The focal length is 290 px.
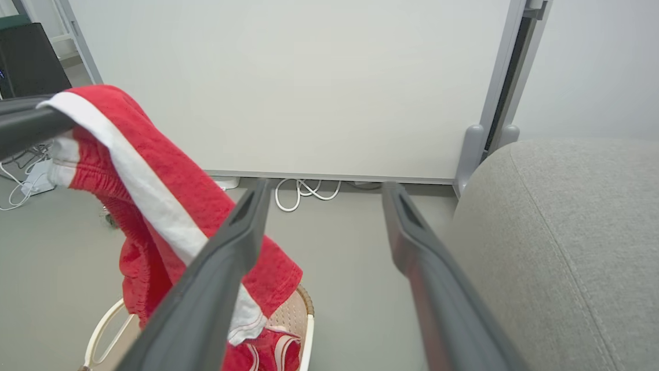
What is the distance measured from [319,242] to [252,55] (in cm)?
47.5

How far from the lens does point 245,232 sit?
8.2cm

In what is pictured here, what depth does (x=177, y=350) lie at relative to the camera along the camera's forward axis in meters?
0.055

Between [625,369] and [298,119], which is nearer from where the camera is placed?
[625,369]

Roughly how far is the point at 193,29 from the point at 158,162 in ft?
1.962

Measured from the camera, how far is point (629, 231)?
0.242m

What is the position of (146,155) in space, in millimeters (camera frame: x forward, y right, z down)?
(158, -104, -17)

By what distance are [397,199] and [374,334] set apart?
52.7 cm

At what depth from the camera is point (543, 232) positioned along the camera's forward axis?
281mm

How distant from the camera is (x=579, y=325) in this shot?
0.211 meters

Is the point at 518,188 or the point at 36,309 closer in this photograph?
the point at 518,188

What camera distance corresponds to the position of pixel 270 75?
65.5cm

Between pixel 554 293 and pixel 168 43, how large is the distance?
816mm

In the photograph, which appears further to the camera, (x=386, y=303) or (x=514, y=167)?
(x=386, y=303)

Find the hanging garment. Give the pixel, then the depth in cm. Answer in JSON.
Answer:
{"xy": [150, 177], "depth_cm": 15.9}

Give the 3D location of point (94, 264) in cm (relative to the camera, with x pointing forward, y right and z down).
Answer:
(69.3, -58.9, 19.7)

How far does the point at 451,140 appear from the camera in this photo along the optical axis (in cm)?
70.1

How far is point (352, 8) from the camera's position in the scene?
551 mm

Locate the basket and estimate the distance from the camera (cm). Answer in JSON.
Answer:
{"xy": [306, 321], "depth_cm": 40.7}
